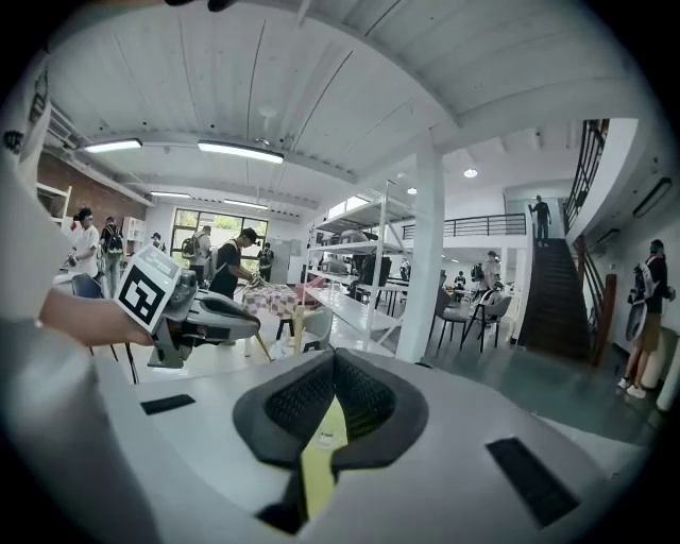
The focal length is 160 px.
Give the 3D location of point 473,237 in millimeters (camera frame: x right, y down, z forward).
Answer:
(5177, -1259, 5106)

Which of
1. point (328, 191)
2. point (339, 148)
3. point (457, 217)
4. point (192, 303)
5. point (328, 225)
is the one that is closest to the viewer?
point (192, 303)

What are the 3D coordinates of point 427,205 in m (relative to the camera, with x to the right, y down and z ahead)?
(0.901, -0.658, 1.459)

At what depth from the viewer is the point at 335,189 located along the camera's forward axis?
3.415 m

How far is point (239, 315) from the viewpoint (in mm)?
221

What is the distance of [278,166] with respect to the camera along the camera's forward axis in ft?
8.395

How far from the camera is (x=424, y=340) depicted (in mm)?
1519

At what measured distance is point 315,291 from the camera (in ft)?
9.706

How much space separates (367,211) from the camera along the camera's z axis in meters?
1.798

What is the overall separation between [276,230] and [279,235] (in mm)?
195

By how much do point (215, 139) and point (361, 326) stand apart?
3.212 m

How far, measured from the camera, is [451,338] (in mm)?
1965

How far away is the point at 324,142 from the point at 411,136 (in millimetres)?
1180

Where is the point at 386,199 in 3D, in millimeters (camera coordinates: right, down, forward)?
(434, -657, 1391)

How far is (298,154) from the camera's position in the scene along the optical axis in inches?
87.16

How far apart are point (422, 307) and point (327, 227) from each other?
2.053 metres

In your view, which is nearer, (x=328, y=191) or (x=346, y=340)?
(x=346, y=340)

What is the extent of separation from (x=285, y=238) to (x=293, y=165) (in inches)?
115.88

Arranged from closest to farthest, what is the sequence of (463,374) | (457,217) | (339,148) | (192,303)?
(192,303), (463,374), (339,148), (457,217)

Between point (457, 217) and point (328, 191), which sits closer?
point (328, 191)

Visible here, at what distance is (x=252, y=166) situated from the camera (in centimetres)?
253.0

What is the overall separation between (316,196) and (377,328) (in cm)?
355.0

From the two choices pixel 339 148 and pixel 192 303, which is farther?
pixel 339 148
